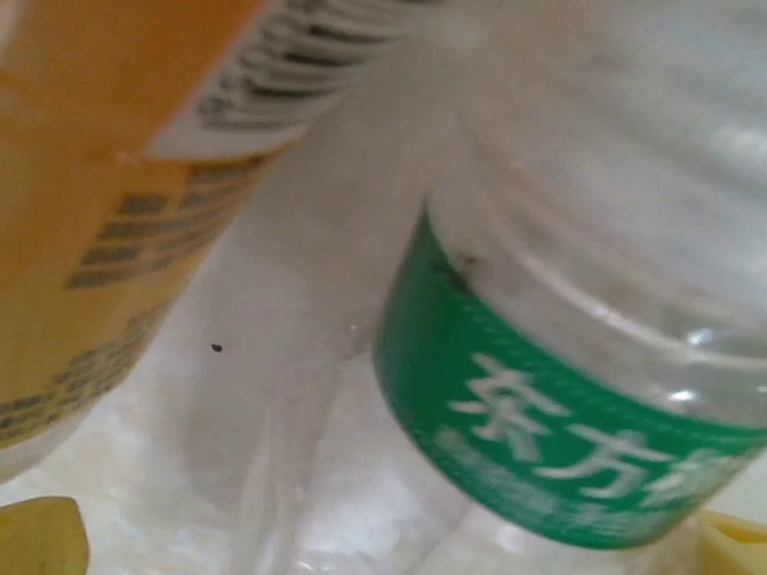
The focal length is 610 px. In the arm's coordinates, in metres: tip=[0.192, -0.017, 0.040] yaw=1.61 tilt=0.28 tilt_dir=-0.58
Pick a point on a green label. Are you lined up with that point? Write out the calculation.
Green label: at (566, 431)
Spot straight below the gripper: (389, 389)
Gap right in the image ≈ 0.025 m
Gap up in the image ≈ 0.027 m (measured in the arm's xy plane; from this camera angle, the point appears below the landing spot)
Image right, in the arm's axes = (cos(yaw), sin(yaw)) = (cos(1.61), sin(1.61)) = (-0.039, 0.999)
Image up, in the arm's axes = (-sin(yaw), cos(yaw)) = (-0.999, -0.039)
Move = gap right * image right + gap up * image up = 0.025 * (-0.039, 0.999) + 0.027 * (-0.999, -0.039) = (-0.028, 0.024) m
Goal = tip + move = (0.192, -0.017) + (-0.028, 0.024) = (0.164, 0.007) m
Distance to move = sqrt((-0.028)^2 + 0.024^2) = 0.037 m
Lined up (within 0.02 m)? 0.037 >= 0.02, so no
